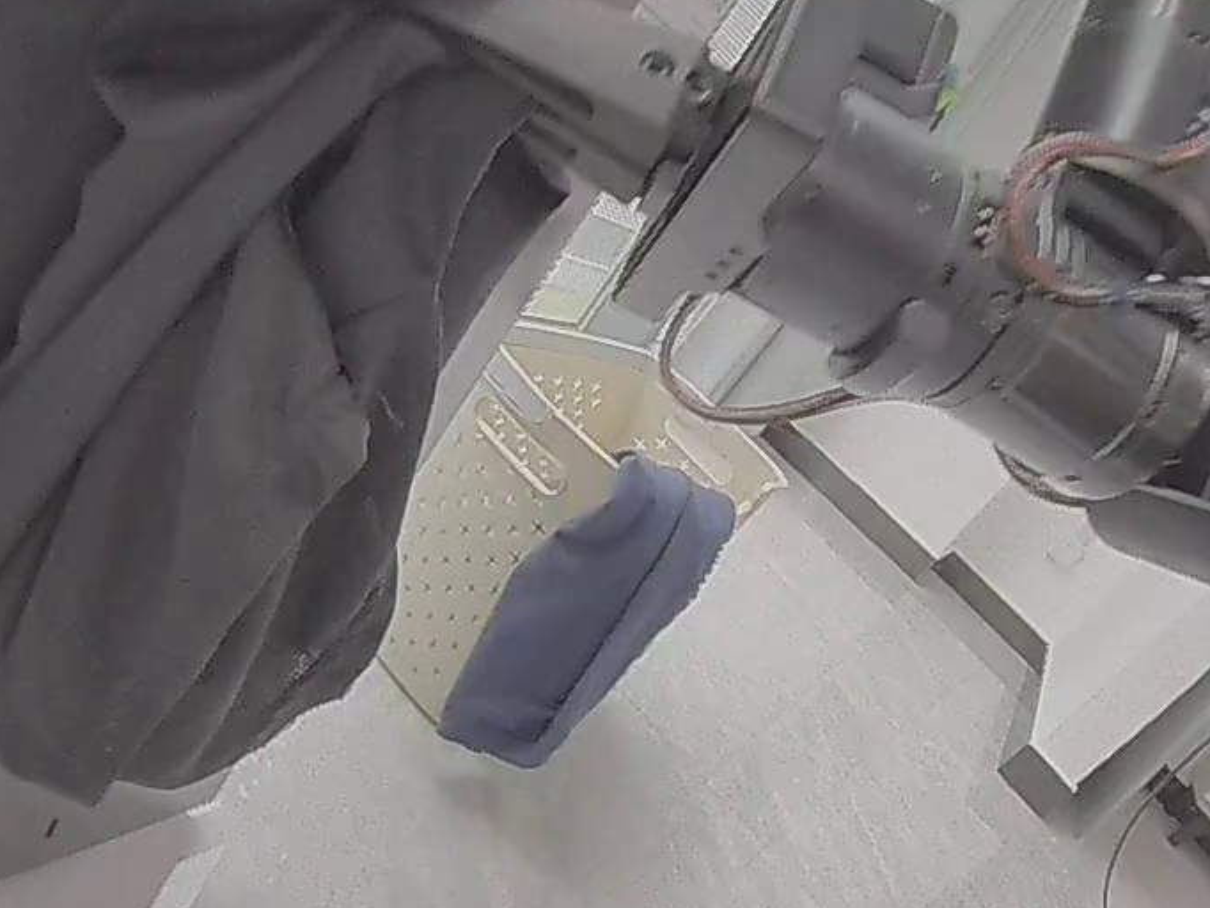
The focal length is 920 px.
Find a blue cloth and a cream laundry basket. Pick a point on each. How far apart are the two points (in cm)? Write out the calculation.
Blue cloth: at (618, 570), depth ~ 76.5 cm
Cream laundry basket: at (453, 541), depth ~ 86.9 cm
Difference across the image ~ 14.7 cm
Depth difference = 86.9 - 76.5 = 10.4 cm
Straight-line distance = sqrt(difference across the image**2 + depth difference**2) = sqrt(14.7**2 + 10.4**2) = 18.0 cm
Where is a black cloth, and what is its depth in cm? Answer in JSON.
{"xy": [217, 210], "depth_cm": 19.1}
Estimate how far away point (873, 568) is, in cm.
230.5
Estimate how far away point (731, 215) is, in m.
0.187
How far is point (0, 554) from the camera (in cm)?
21.2
